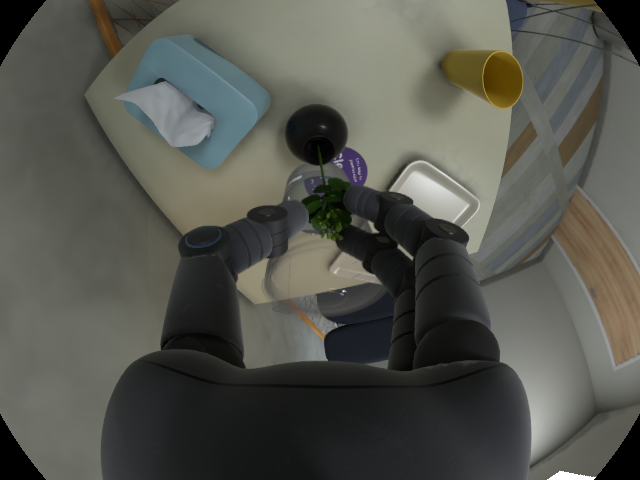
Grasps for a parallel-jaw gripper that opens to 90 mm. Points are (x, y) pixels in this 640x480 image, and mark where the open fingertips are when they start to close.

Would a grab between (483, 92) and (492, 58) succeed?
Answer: No

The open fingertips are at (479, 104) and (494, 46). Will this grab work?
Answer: Yes

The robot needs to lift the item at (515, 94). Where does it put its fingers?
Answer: [[483, 107], [490, 42]]

